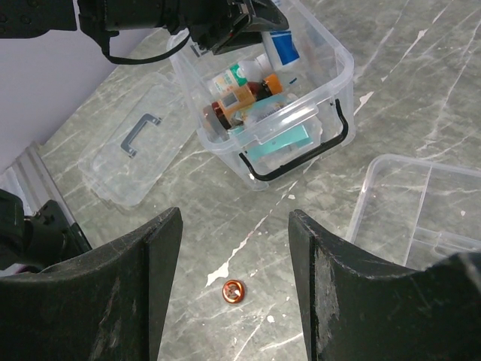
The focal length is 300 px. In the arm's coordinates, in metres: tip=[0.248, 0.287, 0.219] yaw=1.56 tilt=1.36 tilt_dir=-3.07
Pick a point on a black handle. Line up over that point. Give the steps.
Black handle: at (338, 139)
Going straight down, the gripper lands at: (315, 273)
Gap right in the image ≈ 0.049 m
Gap up in the image ≈ 0.116 m
Image right, in the arm's axes = (cos(yaw), sin(yaw)) = (cos(1.56), sin(1.56)) = (0.011, 1.000)
Image up, in the arm's axes = (-sin(yaw), cos(yaw)) = (-1.000, 0.011)
Move = gap right × image right + gap up × image up = 0.049 × (0.011, 1.000) + 0.116 × (-1.000, 0.011) = (-0.115, 0.050) m
Goal = tip + move = (0.248, 0.287) + (-0.115, 0.050) = (0.133, 0.337) m
Distance to move = √((-0.115)² + 0.050²) = 0.125 m
Lined up already (within 0.02 m)? 0.125 ≥ 0.02, so no
